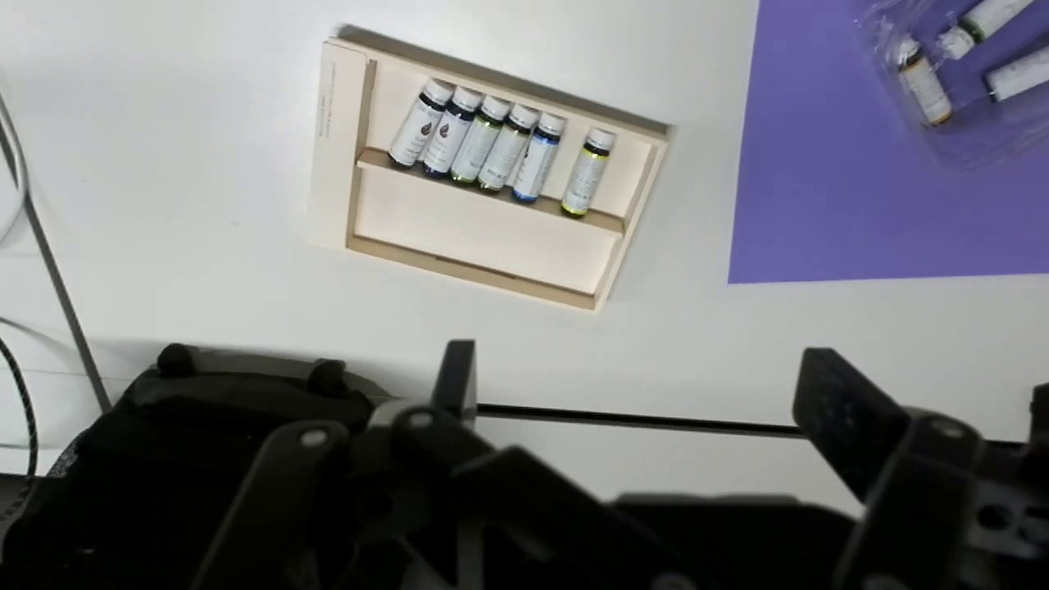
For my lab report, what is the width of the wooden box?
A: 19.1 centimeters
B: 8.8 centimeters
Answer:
A
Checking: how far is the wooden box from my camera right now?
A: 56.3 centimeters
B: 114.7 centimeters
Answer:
A
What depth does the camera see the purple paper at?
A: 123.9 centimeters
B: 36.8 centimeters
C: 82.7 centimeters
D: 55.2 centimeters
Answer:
D
